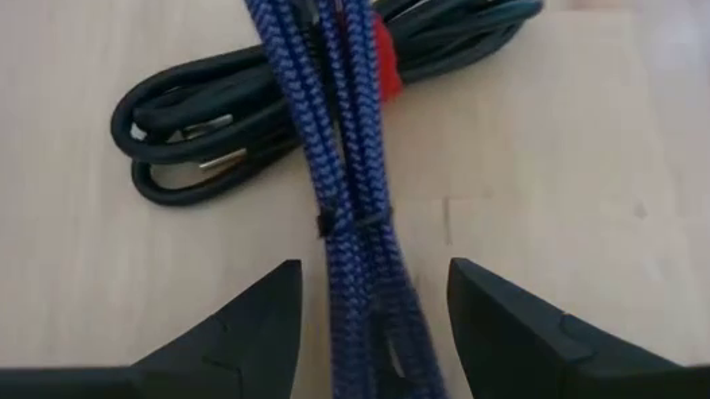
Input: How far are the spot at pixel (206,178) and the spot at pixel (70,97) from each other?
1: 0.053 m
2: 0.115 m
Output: 1: 0.053 m
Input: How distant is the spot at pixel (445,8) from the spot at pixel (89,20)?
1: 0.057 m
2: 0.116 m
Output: 2: 0.116 m
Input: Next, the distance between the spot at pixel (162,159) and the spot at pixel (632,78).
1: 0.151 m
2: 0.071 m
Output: 1: 0.151 m
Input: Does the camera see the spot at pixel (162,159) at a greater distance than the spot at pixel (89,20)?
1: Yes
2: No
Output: 2: No
